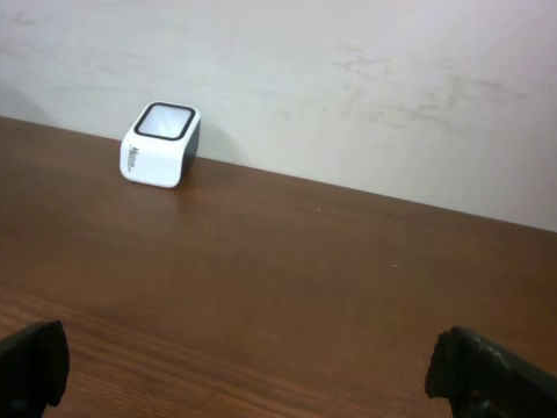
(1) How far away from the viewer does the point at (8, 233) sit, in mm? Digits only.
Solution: 381
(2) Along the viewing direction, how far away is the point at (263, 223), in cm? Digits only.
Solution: 49.2
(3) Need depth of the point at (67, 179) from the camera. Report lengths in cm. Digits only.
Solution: 50.6
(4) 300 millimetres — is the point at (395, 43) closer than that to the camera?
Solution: No.
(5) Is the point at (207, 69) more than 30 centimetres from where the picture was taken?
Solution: Yes.
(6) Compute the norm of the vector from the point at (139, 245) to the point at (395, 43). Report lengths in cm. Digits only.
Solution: 42.5
